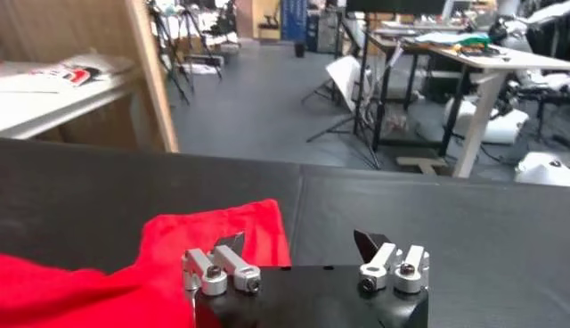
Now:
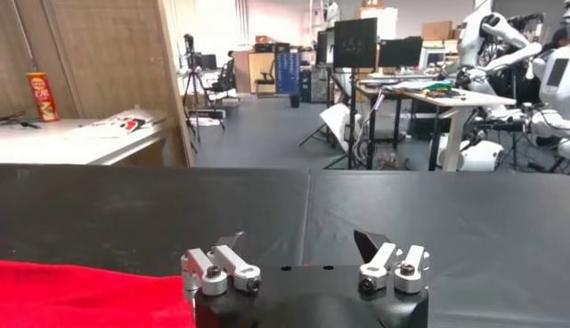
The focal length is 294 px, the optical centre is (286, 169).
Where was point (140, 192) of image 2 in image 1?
[32, 198]
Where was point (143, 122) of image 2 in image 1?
[98, 73]
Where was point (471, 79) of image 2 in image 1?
[508, 34]
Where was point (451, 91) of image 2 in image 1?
[489, 48]
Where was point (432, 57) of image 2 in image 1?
[458, 5]
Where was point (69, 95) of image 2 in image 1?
[14, 31]
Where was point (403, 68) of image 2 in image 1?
[423, 16]
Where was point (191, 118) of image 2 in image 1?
[185, 65]
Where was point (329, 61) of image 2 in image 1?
[340, 5]
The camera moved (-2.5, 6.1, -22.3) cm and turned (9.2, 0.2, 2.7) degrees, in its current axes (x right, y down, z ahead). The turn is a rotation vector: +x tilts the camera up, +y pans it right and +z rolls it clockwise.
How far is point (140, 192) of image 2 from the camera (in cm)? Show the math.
In image 1: (32, 198)
Lens distortion: small
With the camera's turn undone = (32, 198) rotated by (-9.2, -0.2, -2.7) degrees = (25, 260)
Disparity in x = 25 − 140 = -115 px
Pixels from centre = 25 − 286 = -261 px
Depth = (focal length × move right − pixels from centre × move ahead) ÷ disparity = (294 × (-2.5) − (-261) × (-22.3)) ÷ (-115) = (-735 − 5820.3) ÷ (-115) = -6555.3 ÷ (-115) = 57.0 cm
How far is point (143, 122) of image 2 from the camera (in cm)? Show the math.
In image 1: (98, 73)
Lens distortion: small
With the camera's turn undone = (98, 73) rotated by (-9.2, -0.2, -2.7) degrees = (100, 131)
Disparity in x = 100 − 143 = -43 px
Pixels from centre = 100 − 286 = -186 px
Depth = (focal length × move right − pixels from centre × move ahead) ÷ disparity = (294 × (-2.5) − (-186) × (-22.3)) ÷ (-43) = (-735 − 4147.8) ÷ (-43) = -4882.8 ÷ (-43) = 113.6 cm
